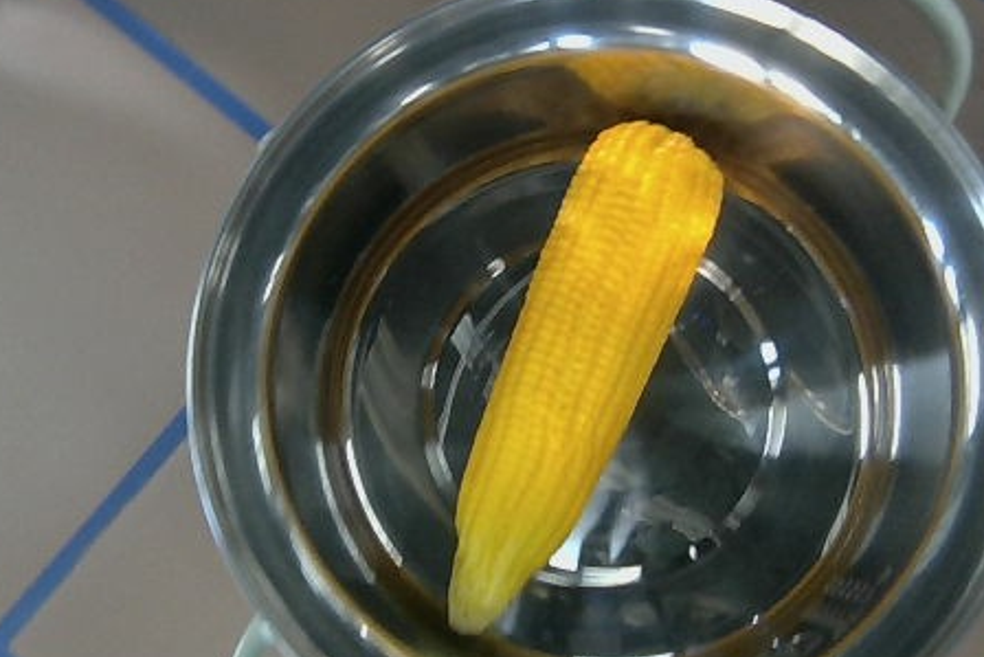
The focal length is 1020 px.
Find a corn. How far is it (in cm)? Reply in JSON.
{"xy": [585, 365], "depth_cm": 32.1}
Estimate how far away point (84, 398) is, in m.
0.432
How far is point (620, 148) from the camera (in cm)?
33.2
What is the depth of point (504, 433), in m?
0.327
